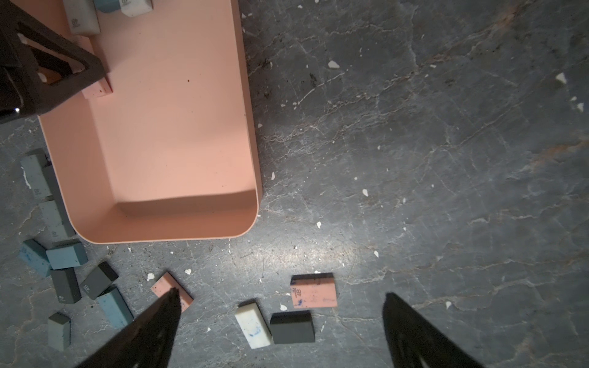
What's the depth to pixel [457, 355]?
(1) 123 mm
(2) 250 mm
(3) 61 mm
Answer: 3
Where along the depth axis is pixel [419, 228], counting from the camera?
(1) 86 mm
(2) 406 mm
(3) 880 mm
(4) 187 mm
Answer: 4
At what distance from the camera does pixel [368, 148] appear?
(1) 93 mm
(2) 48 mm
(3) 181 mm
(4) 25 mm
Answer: 3
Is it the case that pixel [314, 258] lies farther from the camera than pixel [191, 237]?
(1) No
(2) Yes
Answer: 2
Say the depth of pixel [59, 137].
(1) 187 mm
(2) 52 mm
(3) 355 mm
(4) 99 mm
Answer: 1
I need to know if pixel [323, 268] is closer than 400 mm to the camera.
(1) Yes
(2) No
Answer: 1
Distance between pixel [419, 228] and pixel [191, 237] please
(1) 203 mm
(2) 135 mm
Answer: 1
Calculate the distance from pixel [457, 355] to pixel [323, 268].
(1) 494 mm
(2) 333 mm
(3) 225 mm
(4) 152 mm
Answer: 4
